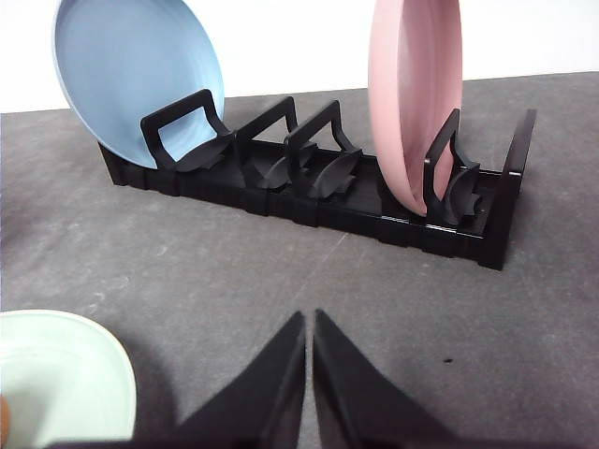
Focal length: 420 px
Q: the depth at the round pink plate near <411, 103>?
(a) 1.8 inches
(b) 14.1 inches
(c) 7.1 inches
(d) 3.6 inches
A: (b) 14.1 inches
Q: Measure the round pink plate near <411, 103> to the round light-blue plate near <131, 75>, straight line.
(a) 48.7 inches
(b) 23.6 inches
(c) 11.5 inches
A: (c) 11.5 inches
Q: From the camera's point of view, is the round light-blue plate near <131, 75> or the black plastic dish rack near <318, 201> farther away?
(a) the black plastic dish rack
(b) the round light-blue plate
A: (b) the round light-blue plate
Q: What's the distance to the point at <506, 185> from the camera position?
(a) 22.0 inches
(b) 11.0 inches
A: (b) 11.0 inches
Q: How far does the point at <375, 108> lie from the point of view of this shot?
(a) 10.3 inches
(b) 38.7 inches
(c) 16.0 inches
(d) 24.9 inches
A: (a) 10.3 inches
